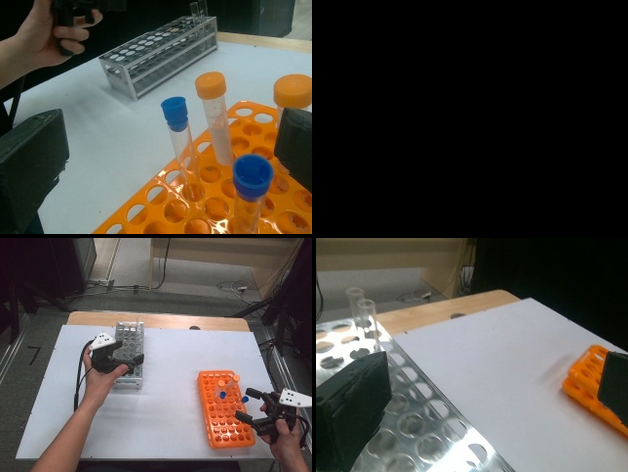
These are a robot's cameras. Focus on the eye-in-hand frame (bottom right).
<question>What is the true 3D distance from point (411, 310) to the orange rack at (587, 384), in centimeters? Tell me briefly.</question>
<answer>Going straight from point (411, 310) to the orange rack at (587, 384) covers 36.5 cm.</answer>
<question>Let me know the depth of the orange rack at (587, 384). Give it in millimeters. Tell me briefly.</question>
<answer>Measured from the camera, the orange rack at (587, 384) is 290 mm away.</answer>
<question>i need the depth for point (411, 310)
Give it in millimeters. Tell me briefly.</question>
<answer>From the viewpoint of this photo, point (411, 310) is 463 mm away.</answer>
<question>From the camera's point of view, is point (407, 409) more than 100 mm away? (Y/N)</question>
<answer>Y.</answer>
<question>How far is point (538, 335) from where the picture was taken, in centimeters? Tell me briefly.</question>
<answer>Relative to the camera, point (538, 335) sits at a depth of 45.2 cm.</answer>
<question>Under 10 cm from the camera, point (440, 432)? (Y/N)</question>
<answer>N.</answer>
